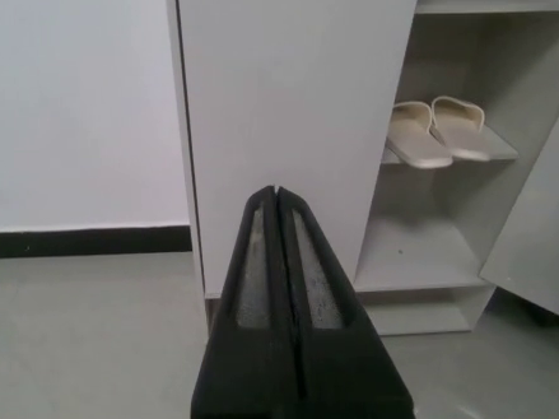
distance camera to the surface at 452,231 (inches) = 32.3
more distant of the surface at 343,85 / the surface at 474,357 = surface at 474,357
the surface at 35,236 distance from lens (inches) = 32.9
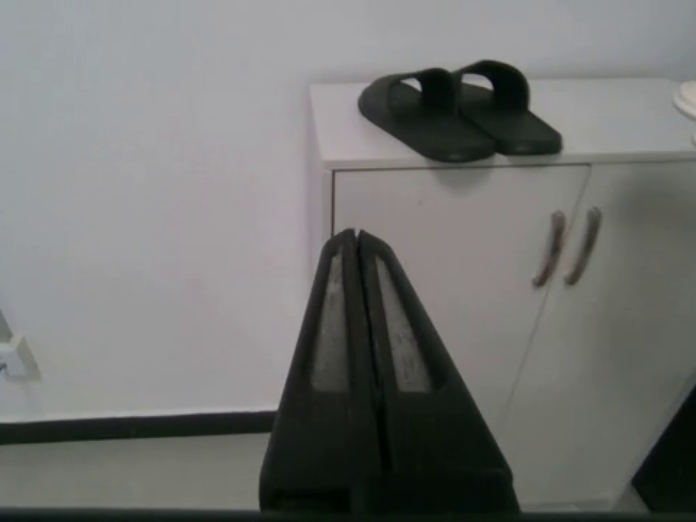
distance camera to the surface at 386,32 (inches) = 25.3
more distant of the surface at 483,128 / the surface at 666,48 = surface at 666,48
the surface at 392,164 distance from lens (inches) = 16.8
